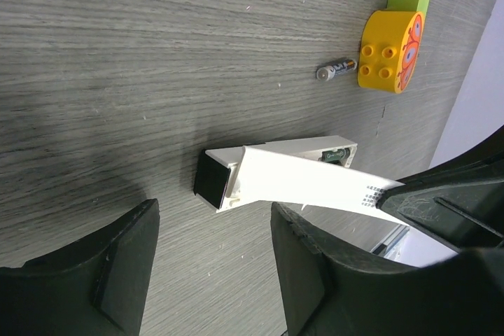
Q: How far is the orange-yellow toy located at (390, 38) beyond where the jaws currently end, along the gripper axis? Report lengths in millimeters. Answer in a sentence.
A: Depth-wise, along the approach, the orange-yellow toy located at (390, 38) lies in front of the fingers by 140 mm.
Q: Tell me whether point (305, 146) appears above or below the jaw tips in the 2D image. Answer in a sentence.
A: Point (305, 146) appears above the jaw tips in the 2D image.
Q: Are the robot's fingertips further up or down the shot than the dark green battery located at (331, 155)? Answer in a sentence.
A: The robot's fingertips are further down in the shot.
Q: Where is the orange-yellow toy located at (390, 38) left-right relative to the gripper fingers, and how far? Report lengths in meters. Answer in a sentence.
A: For the fingers to line up with the orange-yellow toy located at (390, 38), the hand should shift 0.134 m to the right.
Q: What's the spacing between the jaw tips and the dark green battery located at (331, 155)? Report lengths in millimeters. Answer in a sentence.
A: The gap from the gripper tips to the dark green battery located at (331, 155) is around 118 mm.
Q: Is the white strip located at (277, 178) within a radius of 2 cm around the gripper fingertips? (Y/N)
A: N
